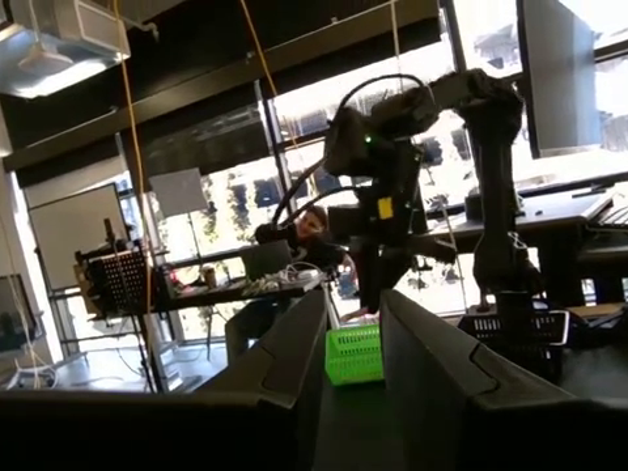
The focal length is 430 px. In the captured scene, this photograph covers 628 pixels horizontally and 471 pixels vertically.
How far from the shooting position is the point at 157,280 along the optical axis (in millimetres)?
2345

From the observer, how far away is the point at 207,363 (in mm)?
3396

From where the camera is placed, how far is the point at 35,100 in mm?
3850

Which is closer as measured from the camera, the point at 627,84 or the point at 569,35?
the point at 569,35

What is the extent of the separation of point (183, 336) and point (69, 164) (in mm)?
1934

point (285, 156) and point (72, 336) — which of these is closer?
point (285, 156)

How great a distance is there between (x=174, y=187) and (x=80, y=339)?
1.667 meters

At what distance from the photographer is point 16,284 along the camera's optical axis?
3527mm

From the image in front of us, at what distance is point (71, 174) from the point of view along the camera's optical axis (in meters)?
3.885

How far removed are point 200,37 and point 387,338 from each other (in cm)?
379.8

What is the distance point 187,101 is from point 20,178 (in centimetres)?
197.6

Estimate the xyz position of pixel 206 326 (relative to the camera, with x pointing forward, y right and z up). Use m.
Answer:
(3.665, -0.945, -0.795)

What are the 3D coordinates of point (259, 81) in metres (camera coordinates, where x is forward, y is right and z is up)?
(3.391, -0.437, 1.232)

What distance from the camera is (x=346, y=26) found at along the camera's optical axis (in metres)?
3.083

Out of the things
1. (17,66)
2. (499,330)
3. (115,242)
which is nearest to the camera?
(499,330)

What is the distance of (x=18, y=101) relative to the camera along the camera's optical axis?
3.901 m

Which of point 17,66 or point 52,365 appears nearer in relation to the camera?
point 17,66

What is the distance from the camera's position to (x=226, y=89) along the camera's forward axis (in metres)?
3.401

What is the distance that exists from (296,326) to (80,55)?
3.769 meters

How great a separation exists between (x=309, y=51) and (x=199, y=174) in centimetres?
128.2

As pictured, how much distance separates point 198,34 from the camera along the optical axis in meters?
3.398

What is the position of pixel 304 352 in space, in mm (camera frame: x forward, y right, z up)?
(72, -2, -20)

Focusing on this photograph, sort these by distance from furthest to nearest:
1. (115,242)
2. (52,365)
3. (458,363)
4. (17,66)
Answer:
(52,365)
(17,66)
(115,242)
(458,363)
